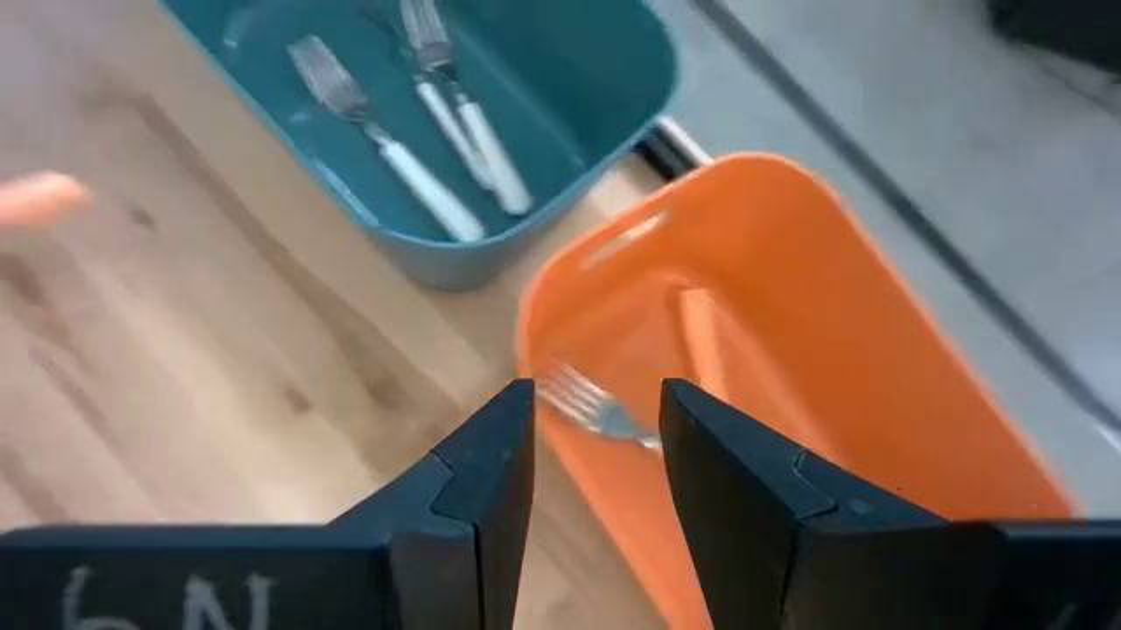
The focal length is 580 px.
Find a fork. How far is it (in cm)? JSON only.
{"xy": [585, 403], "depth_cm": 35.0}
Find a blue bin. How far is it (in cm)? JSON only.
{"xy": [566, 60], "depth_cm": 36.5}
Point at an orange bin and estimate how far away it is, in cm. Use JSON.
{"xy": [803, 335], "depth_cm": 34.9}
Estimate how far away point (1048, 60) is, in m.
1.850
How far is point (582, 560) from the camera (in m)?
0.329
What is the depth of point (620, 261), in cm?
33.4
